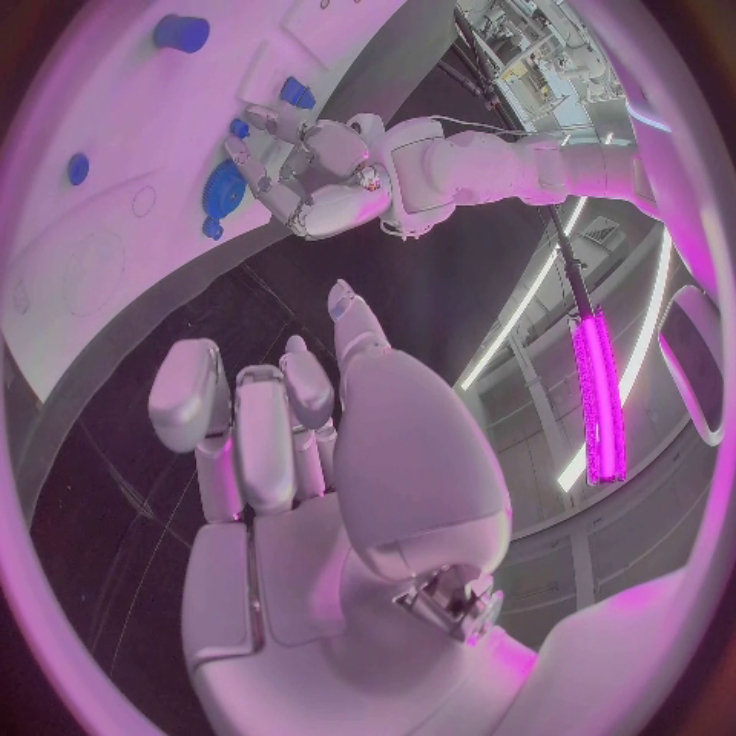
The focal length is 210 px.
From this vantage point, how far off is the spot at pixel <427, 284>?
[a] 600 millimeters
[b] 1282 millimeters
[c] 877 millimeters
[c] 877 millimeters
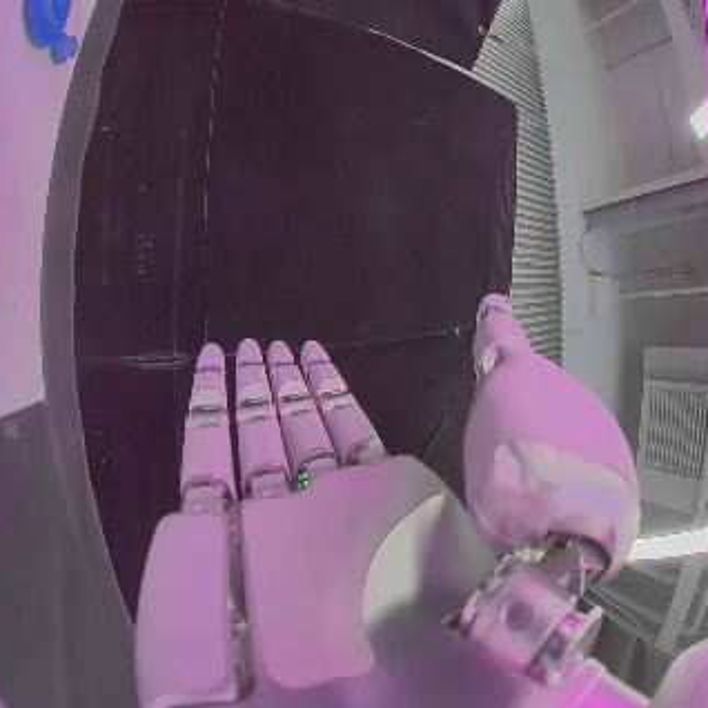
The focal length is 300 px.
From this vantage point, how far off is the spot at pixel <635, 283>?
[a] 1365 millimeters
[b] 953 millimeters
[a] 1365 millimeters
